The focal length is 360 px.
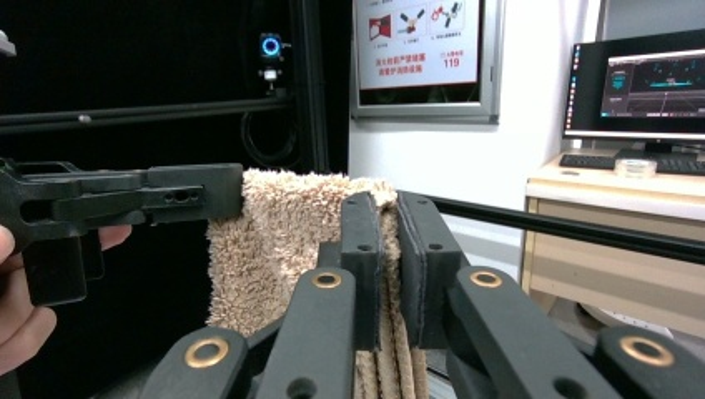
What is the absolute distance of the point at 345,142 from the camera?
1.402 metres

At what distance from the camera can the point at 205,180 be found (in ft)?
0.531

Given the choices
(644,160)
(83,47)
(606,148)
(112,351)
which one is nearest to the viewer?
(83,47)

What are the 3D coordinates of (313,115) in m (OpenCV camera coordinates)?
(-0.141, -0.307, 1.327)

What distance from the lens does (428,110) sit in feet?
4.364

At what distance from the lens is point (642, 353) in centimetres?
5.2

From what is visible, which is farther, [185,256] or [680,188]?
[185,256]

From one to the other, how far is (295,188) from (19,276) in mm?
116

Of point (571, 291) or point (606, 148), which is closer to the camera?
point (571, 291)

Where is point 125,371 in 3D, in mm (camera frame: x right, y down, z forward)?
(-830, 632, 1315)

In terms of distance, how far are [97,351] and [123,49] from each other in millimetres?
989

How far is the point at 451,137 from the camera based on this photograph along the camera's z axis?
52.07 inches

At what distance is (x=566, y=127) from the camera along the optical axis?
1448 millimetres

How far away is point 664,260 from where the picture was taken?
3.403 ft

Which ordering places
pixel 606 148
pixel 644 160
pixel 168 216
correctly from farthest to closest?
pixel 606 148
pixel 644 160
pixel 168 216

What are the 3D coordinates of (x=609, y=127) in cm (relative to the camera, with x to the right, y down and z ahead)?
(97.5, -27.3, 135.7)

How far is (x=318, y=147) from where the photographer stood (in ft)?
4.468

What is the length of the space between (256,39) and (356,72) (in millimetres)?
423

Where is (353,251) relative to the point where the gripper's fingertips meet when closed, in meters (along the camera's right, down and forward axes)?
(-0.008, 0.005, -0.036)

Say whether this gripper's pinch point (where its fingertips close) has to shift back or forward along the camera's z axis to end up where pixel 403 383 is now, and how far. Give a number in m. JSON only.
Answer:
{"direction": "back", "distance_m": 0.021}

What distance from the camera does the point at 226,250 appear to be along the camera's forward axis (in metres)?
0.175

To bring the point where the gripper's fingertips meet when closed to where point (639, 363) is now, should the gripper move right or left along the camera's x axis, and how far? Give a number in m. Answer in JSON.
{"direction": "right", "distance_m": 0.031}

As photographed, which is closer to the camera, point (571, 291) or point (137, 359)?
point (571, 291)

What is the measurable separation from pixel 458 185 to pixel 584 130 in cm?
56.8

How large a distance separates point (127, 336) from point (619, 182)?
1.705m

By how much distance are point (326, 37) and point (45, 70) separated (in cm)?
82.9

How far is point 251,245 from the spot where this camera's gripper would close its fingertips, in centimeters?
8.6
